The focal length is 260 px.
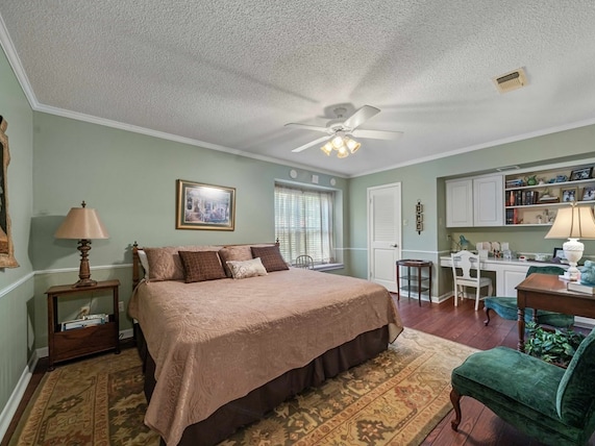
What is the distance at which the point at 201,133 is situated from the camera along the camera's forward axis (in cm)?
347

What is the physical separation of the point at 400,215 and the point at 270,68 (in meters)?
3.77

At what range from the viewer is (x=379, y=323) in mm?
2591

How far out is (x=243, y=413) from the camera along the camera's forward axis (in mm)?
1658

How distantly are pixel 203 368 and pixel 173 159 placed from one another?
9.51 ft

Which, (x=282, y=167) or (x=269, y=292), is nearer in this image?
(x=269, y=292)

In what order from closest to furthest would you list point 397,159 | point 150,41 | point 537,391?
point 537,391
point 150,41
point 397,159

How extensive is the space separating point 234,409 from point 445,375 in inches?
70.5

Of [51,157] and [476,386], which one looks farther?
[51,157]

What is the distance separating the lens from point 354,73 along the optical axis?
2.12m

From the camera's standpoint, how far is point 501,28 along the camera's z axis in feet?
5.48

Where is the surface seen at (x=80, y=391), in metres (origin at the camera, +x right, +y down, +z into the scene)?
(-1.69, 1.31, 2.08)

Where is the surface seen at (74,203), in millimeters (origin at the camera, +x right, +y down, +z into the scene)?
(-2426, -211, 2899)

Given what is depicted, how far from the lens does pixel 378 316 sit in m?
2.58

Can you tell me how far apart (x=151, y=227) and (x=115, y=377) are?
171cm

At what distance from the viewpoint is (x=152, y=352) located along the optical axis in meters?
1.75

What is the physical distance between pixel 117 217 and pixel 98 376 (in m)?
1.69

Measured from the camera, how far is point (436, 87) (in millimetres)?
2310

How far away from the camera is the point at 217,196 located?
3.91m

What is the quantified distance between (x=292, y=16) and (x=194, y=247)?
108 inches

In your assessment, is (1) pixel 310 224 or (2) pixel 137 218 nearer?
(2) pixel 137 218

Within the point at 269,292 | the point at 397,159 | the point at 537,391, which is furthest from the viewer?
the point at 397,159

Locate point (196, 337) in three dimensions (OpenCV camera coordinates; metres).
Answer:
(-0.57, 0.65, 1.50)
